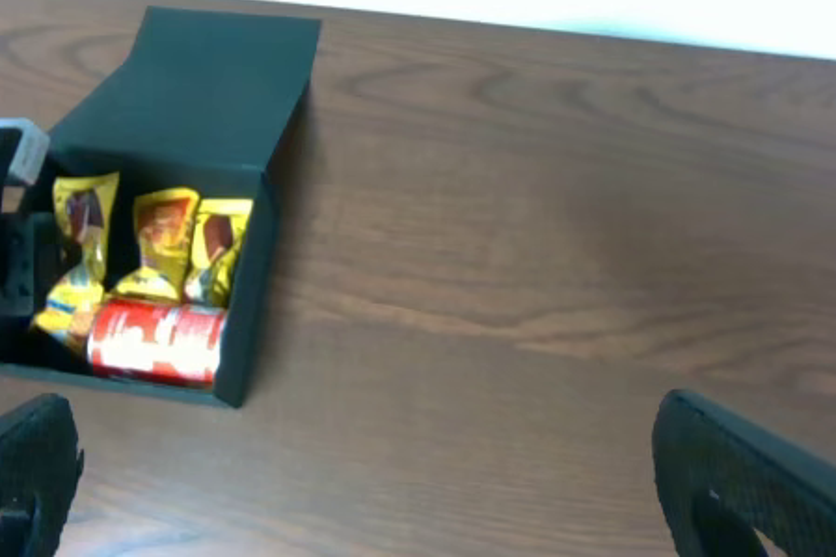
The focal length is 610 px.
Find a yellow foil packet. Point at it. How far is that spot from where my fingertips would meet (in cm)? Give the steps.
Where the fingertips would meet: at (354, 440), depth ≈ 9.5 cm
Yellow foil packet: at (164, 209), depth ≈ 53.0 cm
Ahead = object depth - fingertip depth = 53.0 - 9.5 = 43.5 cm
Right of the fingertips ≈ -16.7 cm
Down from the fingertips ≈ -4.3 cm
Distance = sqrt(ahead^2 + right^2 + down^2) = sqrt(43.5^2 + (-16.7)^2 + (-4.3)^2) = 46.8 cm
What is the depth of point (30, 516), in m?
0.083
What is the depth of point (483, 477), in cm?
46.5
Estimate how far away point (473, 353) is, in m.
0.506
